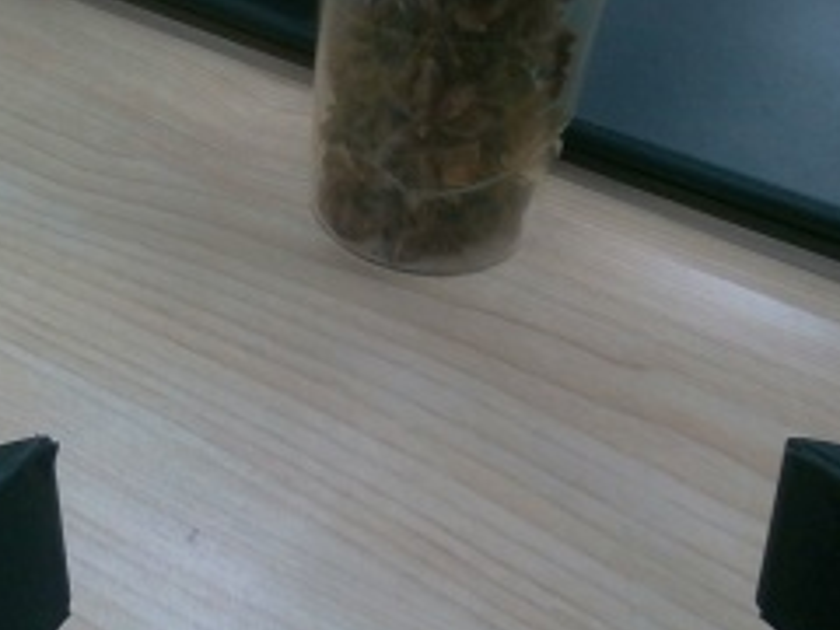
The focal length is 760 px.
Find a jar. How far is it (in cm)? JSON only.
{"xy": [446, 71], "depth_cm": 16.2}
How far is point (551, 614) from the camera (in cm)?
14.7
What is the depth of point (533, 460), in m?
0.17
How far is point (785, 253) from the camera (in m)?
0.22
